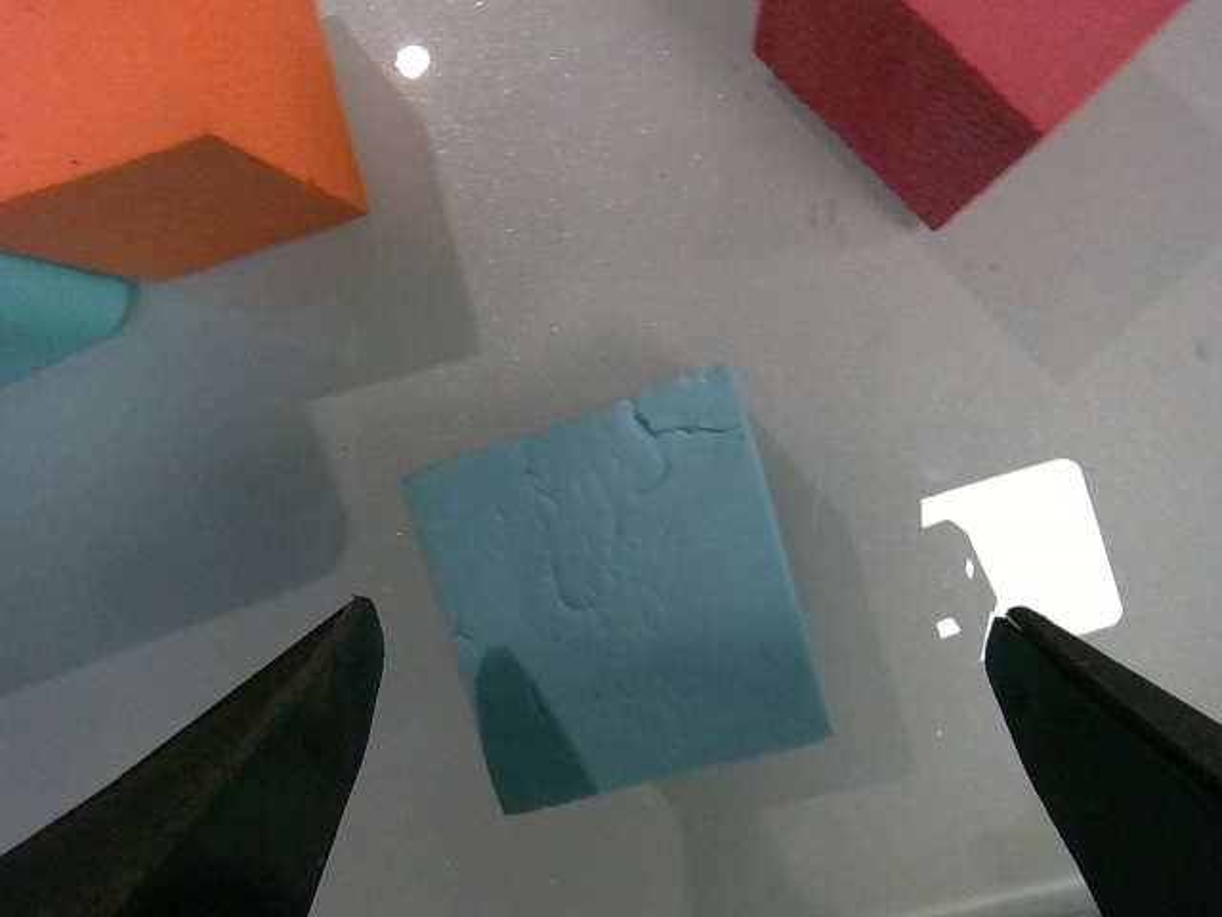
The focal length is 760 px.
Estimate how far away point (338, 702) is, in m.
0.087
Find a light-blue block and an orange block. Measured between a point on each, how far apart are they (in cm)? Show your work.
Light-blue block: at (613, 572), depth ≈ 12.3 cm
Orange block: at (153, 96), depth ≈ 13.1 cm
Offset in the image plane ≈ 11.4 cm
Depth offset = 13.1 − 12.3 = 0.8 cm
Total distance = √(offset in the image plane² + depth offset²) = √(11.4² + 0.8²) = 11.4 cm
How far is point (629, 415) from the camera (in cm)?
12.3
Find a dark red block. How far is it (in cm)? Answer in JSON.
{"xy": [955, 75], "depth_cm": 12.0}
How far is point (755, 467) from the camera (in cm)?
12.0
